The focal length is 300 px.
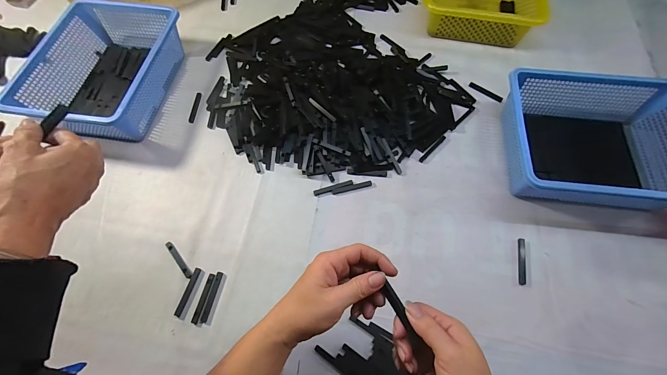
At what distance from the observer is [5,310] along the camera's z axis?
0.202 meters

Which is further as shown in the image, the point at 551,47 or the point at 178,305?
the point at 551,47

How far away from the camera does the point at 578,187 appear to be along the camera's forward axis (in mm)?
465

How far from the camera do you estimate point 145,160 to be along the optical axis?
619mm

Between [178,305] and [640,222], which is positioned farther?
[640,222]

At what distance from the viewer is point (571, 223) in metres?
0.549

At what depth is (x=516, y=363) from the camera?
44.4 cm

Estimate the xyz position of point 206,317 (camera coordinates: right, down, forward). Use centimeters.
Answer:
(-20.0, 20.6, 47.7)

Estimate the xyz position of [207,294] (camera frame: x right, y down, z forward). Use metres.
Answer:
(-0.205, 0.174, 0.490)

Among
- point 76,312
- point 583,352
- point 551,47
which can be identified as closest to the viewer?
point 583,352

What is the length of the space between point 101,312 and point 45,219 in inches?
12.70

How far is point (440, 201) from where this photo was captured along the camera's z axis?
0.560 meters

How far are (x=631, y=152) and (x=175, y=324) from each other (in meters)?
0.891

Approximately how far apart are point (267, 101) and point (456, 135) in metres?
0.401

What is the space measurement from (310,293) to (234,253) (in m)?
0.287

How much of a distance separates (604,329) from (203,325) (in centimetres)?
61.6

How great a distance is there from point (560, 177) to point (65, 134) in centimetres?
77.1

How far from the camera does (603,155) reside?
23.67 inches

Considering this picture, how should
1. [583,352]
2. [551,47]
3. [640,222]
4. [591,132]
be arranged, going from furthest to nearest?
[551,47] > [591,132] > [640,222] > [583,352]

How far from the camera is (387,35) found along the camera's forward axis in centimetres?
74.8

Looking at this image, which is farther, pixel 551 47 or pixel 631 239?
pixel 551 47

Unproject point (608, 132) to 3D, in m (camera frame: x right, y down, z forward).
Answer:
(0.563, -0.112, 0.618)

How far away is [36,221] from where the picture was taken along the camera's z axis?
0.242 metres
